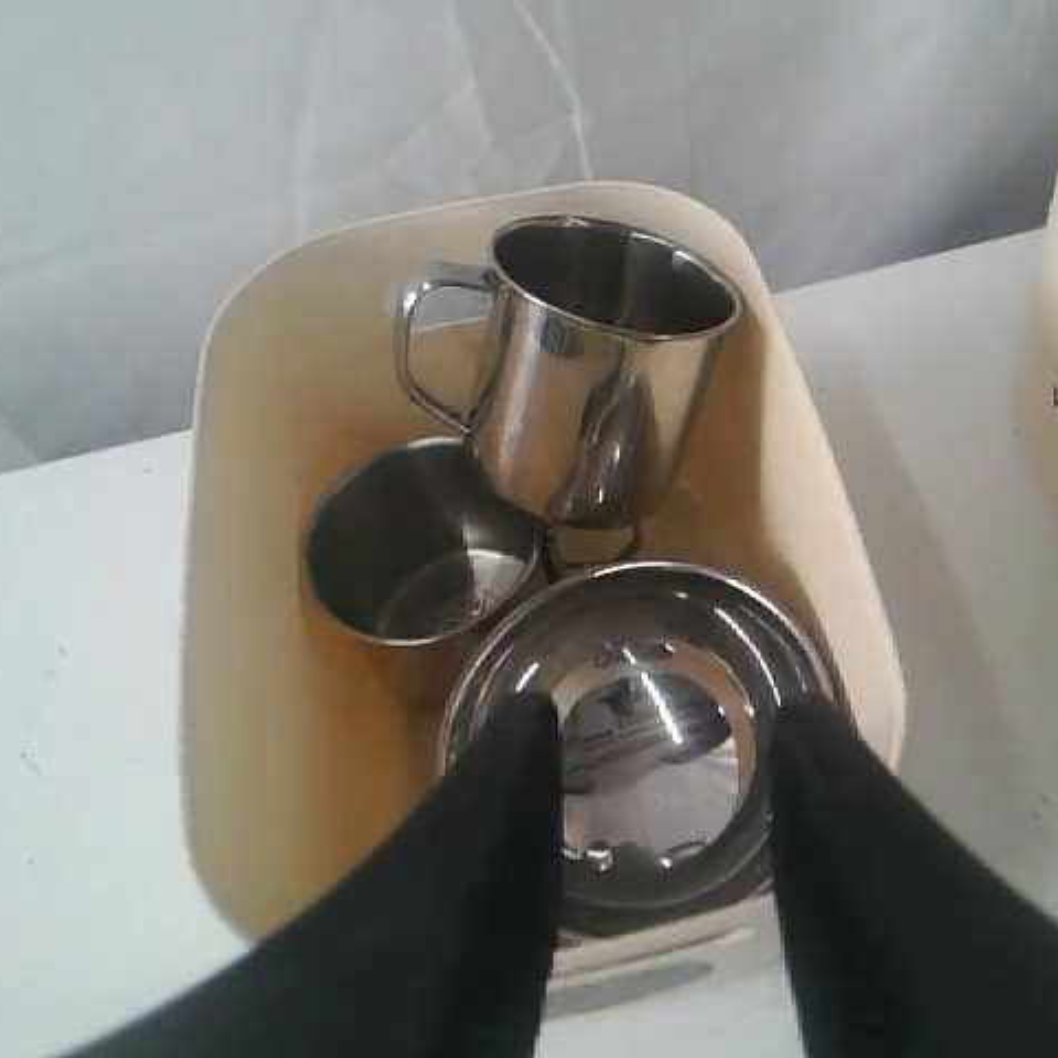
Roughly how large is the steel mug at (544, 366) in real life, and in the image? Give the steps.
Real span ~ 10.0 cm
Edge pixels: (495, 489), (604, 221)
Apparent span = sqrt((604 - 495)**2 + (489 - 221)**2) = 289 px
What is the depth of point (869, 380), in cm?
50.2
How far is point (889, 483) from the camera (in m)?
0.469
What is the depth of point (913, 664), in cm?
42.1
